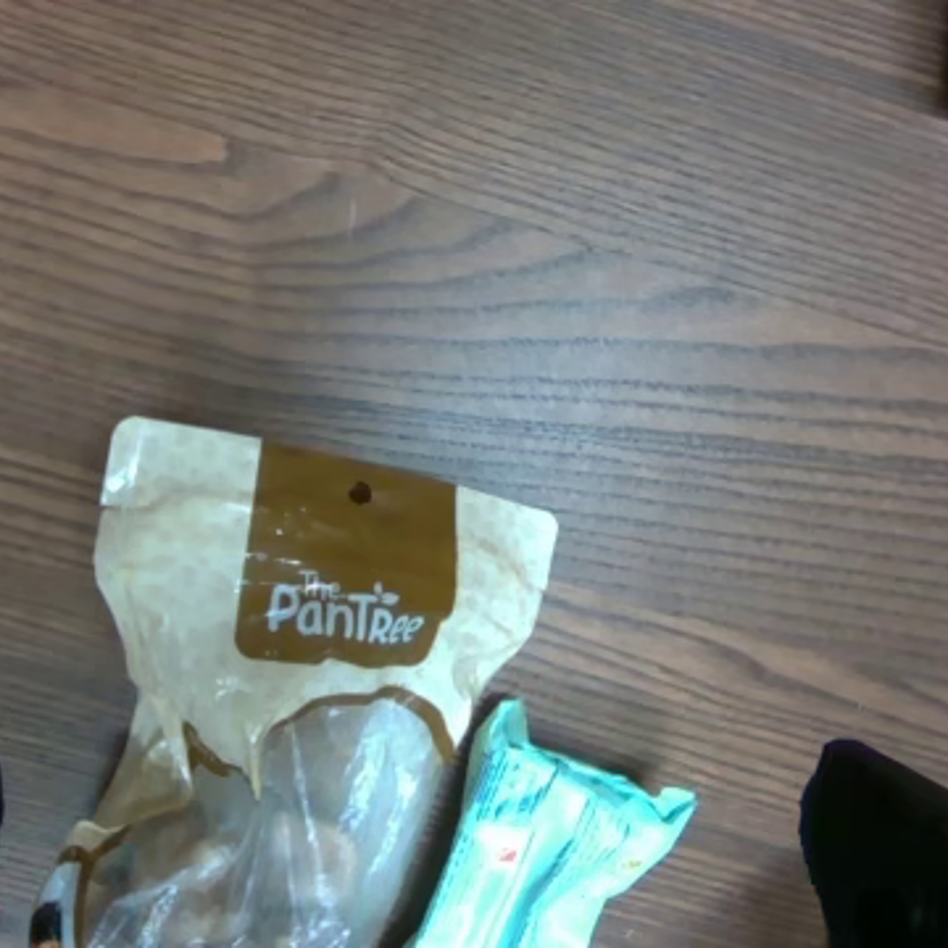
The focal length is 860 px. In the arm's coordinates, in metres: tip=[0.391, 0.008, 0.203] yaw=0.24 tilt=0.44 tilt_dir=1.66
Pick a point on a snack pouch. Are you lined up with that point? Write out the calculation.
Snack pouch: pixel (322, 580)
Going straight down, the gripper lands at: (349, 580)
Error right in the picture: about -0.008 m
Error up in the picture: about 0.000 m
Picture right, in the arm's axes = (cos(yaw), sin(yaw)) = (cos(0.24), sin(0.24)) = (0.971, 0.238)
Picture up, in the arm's axes = (-sin(yaw), cos(yaw)) = (-0.238, 0.971)
Move = error right * picture right + error up * picture up = -0.008 * (0.971, 0.238) + 0.000 * (-0.238, 0.971) = (-0.008, -0.002) m
Target = tip + move = (0.391, 0.008) + (-0.008, -0.002) = (0.383, 0.006) m
Distance to move = sqrt((-0.008)^2 + (-0.002)^2) = 0.008 m
Lined up (within 0.02 m)? 0.008 < 0.02, so yes
